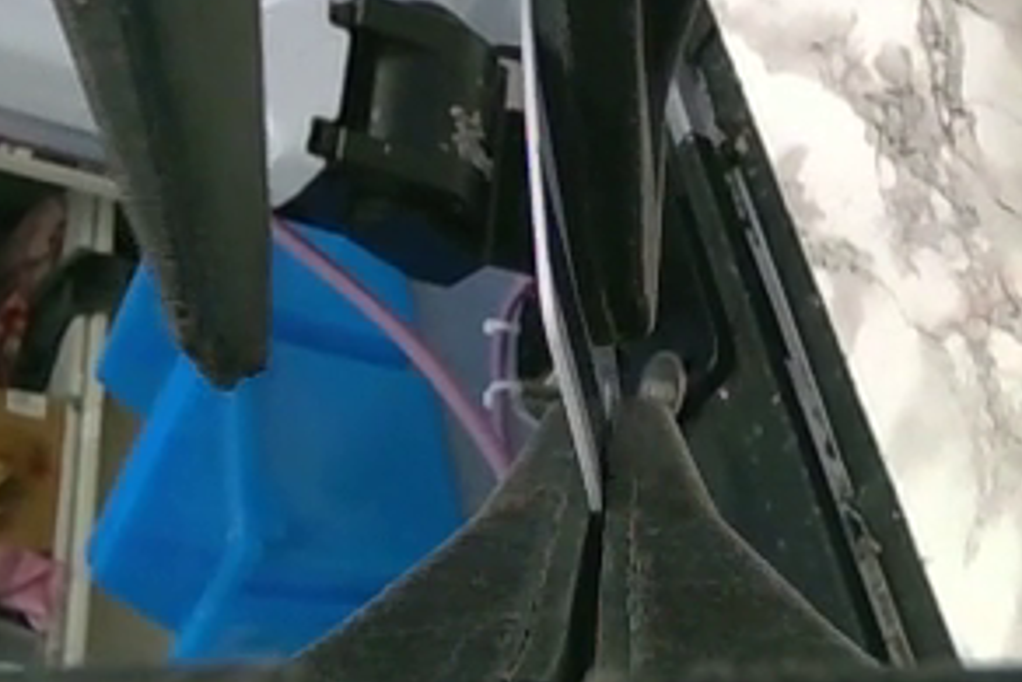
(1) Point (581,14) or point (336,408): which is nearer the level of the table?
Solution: point (336,408)
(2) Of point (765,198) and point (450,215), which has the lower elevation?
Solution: point (765,198)
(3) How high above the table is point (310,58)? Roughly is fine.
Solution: approximately 163 mm
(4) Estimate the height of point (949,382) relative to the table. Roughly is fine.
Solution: approximately 0 mm
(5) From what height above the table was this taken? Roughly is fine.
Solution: approximately 278 mm
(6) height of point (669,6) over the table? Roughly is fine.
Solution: approximately 210 mm
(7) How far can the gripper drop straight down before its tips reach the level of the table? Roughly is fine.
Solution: approximately 203 mm
